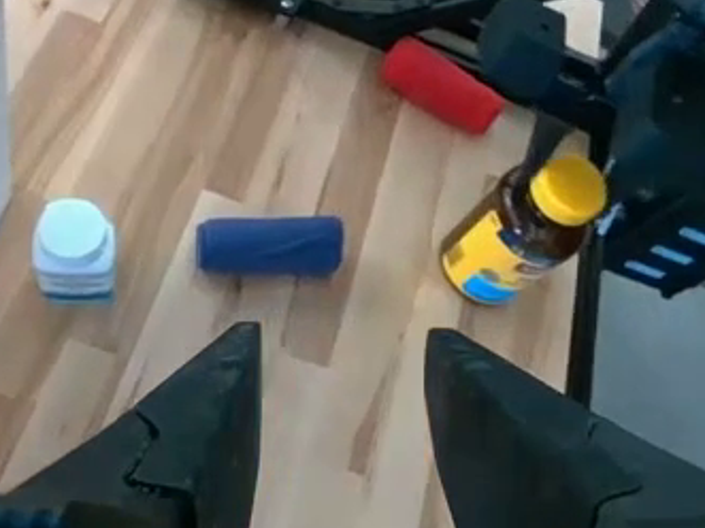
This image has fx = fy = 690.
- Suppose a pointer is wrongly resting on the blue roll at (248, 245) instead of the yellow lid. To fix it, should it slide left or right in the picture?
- right
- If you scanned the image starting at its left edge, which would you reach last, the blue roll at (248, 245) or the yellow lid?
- the yellow lid
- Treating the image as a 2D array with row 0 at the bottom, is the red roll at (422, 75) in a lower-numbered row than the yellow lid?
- no
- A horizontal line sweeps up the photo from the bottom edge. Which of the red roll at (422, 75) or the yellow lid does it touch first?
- the yellow lid
